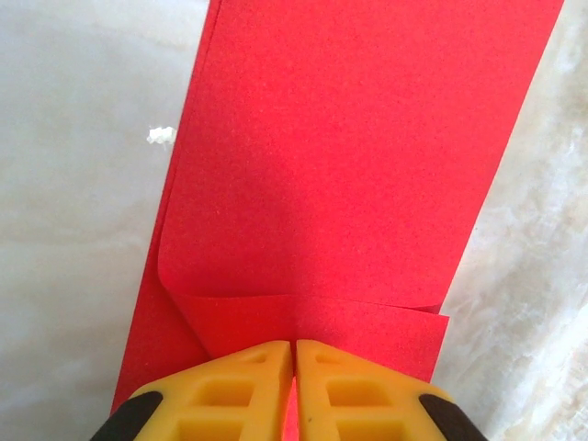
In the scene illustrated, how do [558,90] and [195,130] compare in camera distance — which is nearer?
[195,130]

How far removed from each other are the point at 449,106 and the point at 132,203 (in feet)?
0.28

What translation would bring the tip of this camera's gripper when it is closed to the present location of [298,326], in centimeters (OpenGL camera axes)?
(0.2, 0.8, 0.0)

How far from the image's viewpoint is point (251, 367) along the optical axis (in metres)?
0.07

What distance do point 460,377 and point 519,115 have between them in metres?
0.10

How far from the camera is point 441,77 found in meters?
0.10

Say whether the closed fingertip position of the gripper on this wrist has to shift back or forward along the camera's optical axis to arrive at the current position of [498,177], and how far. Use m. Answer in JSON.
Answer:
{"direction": "forward", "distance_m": 0.024}

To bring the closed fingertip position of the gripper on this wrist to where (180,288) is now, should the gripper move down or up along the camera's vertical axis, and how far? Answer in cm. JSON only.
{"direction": "up", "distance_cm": 2.1}

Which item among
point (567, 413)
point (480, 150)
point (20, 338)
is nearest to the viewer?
point (20, 338)

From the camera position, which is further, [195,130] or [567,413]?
[567,413]

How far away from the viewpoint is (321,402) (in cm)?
6.1

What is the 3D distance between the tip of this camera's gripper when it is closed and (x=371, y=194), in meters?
0.05

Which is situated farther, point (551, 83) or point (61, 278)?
point (551, 83)

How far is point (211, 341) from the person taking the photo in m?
0.08

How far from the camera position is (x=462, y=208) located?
114 mm

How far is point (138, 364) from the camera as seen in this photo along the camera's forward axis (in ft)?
0.24

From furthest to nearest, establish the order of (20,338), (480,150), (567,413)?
(567,413), (480,150), (20,338)

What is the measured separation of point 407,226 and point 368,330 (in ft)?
0.11

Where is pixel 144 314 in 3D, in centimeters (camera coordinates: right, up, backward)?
(-2.8, -1.8, -7.1)

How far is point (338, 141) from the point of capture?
0.08 meters

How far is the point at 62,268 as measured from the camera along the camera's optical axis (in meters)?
0.06

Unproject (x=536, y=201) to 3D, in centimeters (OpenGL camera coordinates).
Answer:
(9.4, 0.8, -13.5)

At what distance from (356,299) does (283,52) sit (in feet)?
0.22

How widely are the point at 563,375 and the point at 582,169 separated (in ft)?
0.45

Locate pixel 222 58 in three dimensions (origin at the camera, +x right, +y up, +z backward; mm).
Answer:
(-12, 30, -64)

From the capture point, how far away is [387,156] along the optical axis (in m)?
0.09

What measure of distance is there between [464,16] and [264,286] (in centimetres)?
8.5
